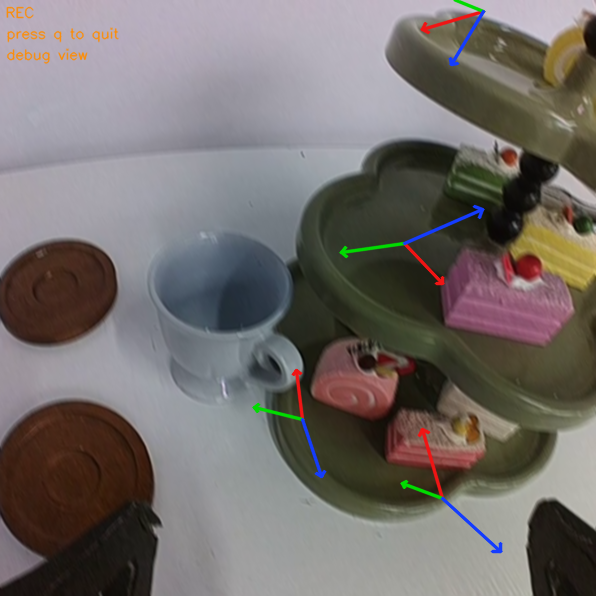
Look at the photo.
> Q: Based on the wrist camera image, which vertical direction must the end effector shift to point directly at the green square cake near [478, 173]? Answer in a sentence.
In my own camera frame, to point at the green square cake near [478, 173] I have to go up.
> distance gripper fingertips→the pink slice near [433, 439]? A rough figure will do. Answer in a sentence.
The pink slice near [433, 439] sits 8 inches from the gripper's fingertips.
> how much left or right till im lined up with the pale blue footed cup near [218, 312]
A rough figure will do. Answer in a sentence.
The left/right displacement of the pale blue footed cup near [218, 312] relative to the tool tip is 4 inches to the left.
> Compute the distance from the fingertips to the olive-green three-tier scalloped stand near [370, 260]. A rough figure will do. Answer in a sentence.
The olive-green three-tier scalloped stand near [370, 260] sits 7 inches from the gripper's fingertips.
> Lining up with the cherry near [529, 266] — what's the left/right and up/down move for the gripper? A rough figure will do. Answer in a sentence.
Centering the claw on the cherry near [529, 266] means moving it 4 inches to the right and 1 inch up.
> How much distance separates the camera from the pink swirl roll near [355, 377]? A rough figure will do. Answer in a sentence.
The depth of the pink swirl roll near [355, 377] is 12 inches.
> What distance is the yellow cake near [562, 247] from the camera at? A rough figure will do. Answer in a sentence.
The distance between the lens and the yellow cake near [562, 247] is 10 inches.
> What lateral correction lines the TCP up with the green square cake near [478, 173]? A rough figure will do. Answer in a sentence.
The side offset from the fingertips to the green square cake near [478, 173] works out to 4 inches to the right.
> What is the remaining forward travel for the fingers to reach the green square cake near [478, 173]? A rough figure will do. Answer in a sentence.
Ignoring sideways offset, the green square cake near [478, 173] is ahead of the fingertips along the gripper's pointing direction by 10 inches.
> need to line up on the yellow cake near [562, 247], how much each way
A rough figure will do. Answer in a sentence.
Depth aside, aligning with the yellow cake near [562, 247] needs a move of 6 inches to the right and 0 inches up.
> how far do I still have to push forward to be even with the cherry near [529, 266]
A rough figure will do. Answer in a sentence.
Only counting the approach direction, the cherry near [529, 266] is forward of the fingertip plane by 5 inches.
